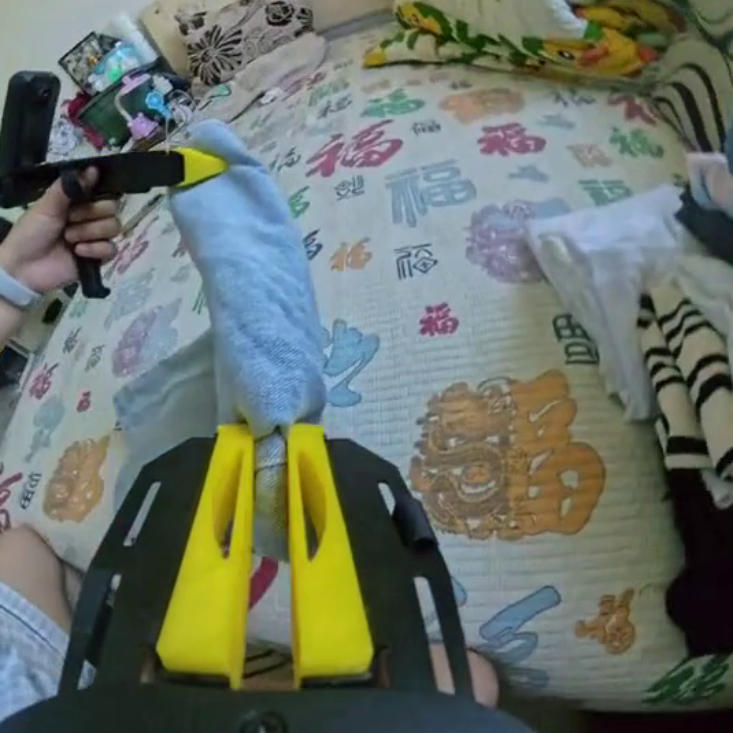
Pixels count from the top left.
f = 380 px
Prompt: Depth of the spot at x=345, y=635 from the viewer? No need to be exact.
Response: Approx. 6 cm

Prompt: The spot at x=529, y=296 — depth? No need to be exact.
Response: Approx. 56 cm

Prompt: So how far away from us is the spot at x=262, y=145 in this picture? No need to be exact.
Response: Approx. 123 cm

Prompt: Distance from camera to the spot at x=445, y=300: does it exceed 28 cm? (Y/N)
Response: Y

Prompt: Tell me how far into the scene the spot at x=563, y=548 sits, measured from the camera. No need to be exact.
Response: Approx. 38 cm

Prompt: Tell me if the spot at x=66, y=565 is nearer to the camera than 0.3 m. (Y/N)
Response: N

